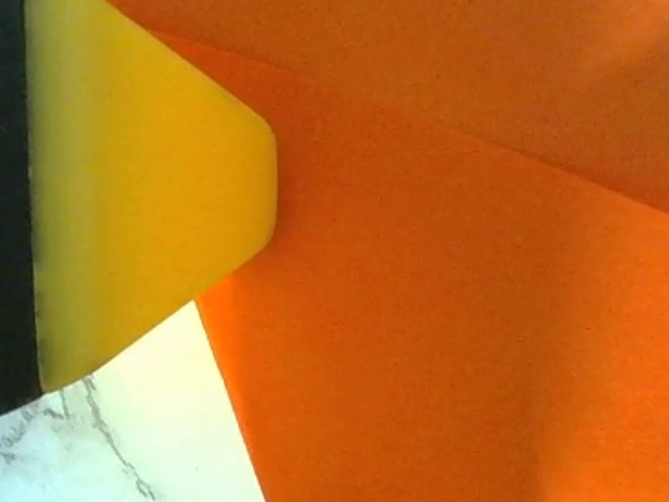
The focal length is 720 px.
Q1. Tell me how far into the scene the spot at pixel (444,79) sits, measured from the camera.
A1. 3 inches, roughly.

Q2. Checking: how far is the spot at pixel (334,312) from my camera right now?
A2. That's 3 inches.

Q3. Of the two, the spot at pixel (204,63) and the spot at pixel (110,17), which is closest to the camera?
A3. Going with the spot at pixel (110,17).

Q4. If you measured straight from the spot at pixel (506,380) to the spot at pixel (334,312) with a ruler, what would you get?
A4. Approximately 1 inch.

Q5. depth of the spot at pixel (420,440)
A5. 3 inches or so.

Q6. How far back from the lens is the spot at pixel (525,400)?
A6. About 3 inches.

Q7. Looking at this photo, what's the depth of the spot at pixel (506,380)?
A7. 3 inches.

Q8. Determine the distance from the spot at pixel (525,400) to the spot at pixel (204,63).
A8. My estimate is 2 inches.

